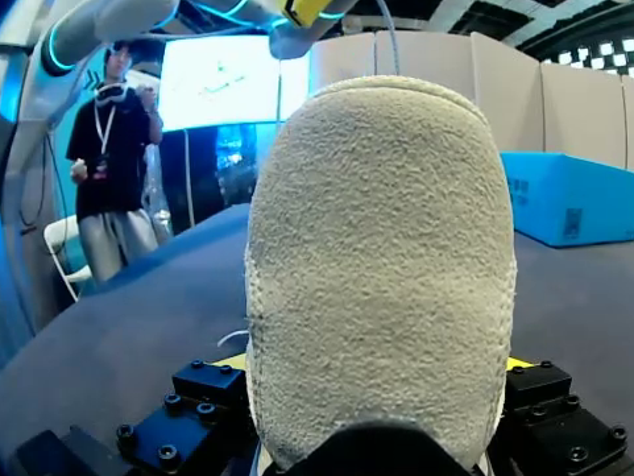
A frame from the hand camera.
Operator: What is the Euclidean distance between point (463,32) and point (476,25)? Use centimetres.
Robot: Approx. 38 centimetres
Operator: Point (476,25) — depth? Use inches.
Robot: Approx. 150 inches
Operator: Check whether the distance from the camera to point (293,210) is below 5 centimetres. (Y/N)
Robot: N
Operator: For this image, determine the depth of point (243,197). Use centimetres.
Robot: Approx. 215 centimetres
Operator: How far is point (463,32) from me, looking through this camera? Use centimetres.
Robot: Approx. 417 centimetres
